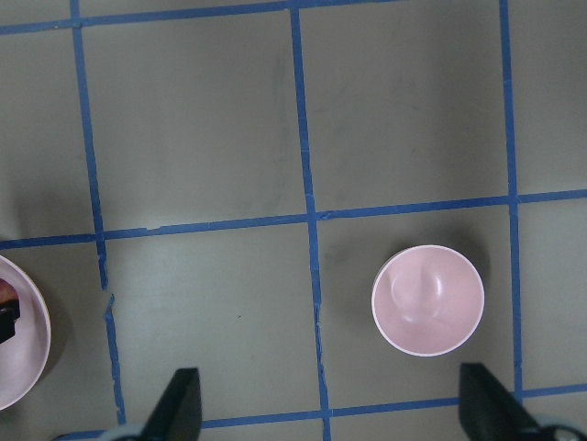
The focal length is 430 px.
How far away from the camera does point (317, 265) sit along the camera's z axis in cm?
49.9

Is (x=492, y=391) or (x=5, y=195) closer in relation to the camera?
(x=492, y=391)

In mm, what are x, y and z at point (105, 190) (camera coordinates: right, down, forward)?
(-216, -36, 487)

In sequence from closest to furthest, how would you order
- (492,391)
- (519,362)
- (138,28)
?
1. (492,391)
2. (138,28)
3. (519,362)

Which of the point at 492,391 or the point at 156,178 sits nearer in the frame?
the point at 492,391

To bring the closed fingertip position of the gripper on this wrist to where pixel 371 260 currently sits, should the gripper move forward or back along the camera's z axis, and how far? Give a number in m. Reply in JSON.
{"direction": "forward", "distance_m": 0.341}

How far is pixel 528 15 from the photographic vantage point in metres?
0.483

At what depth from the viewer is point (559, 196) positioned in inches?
19.65

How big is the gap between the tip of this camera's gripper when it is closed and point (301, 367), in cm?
36.6

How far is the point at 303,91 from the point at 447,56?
0.555 ft

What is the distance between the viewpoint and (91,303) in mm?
495

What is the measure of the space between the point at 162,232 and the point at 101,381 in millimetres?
192

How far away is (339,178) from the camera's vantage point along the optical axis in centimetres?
49.3

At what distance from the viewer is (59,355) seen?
49.8cm

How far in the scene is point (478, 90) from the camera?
0.489 metres

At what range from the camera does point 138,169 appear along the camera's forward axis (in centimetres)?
48.6

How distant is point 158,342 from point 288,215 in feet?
0.701

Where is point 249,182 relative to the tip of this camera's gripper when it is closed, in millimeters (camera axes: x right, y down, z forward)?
(-65, -103, 330)

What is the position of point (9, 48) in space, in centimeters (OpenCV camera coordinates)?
(-31.9, -19.4, 47.3)

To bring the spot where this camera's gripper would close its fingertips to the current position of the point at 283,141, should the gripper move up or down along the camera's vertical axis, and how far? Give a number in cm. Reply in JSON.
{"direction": "up", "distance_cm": 14.9}

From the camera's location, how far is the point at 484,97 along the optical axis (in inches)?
19.27

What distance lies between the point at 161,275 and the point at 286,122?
0.747 feet

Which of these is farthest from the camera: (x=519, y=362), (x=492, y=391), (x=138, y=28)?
(x=519, y=362)

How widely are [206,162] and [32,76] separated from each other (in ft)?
0.708

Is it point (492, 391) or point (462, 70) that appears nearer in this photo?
point (492, 391)

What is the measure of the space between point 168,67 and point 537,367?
0.560m

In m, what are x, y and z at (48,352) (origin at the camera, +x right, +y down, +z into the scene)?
(-0.273, 0.144, 0.470)
